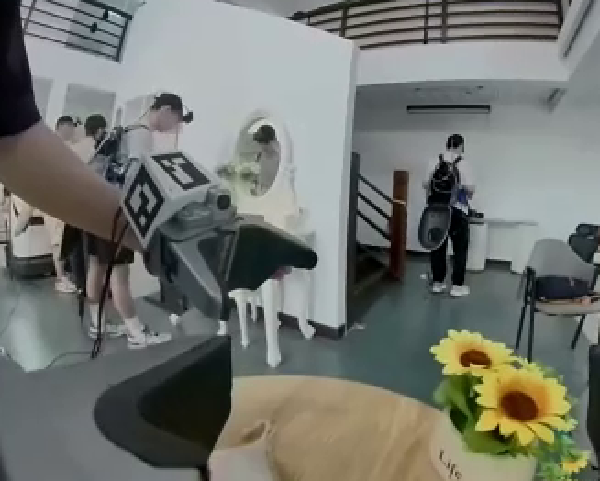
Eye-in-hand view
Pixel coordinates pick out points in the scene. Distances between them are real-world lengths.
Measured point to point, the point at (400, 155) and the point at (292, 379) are 4.014 metres apart.
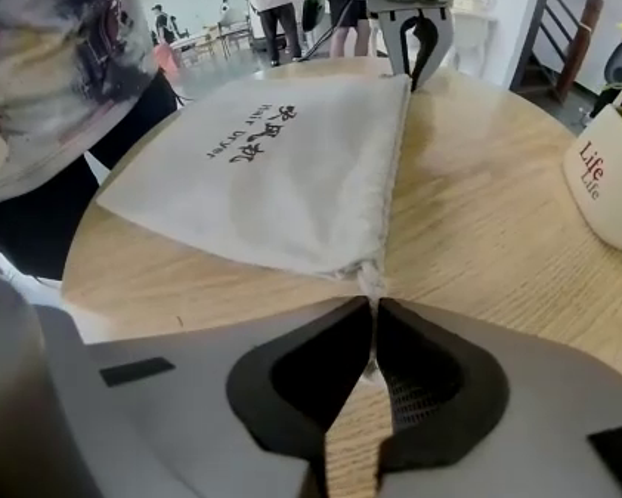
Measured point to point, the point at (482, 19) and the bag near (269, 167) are 1.686 metres apart.
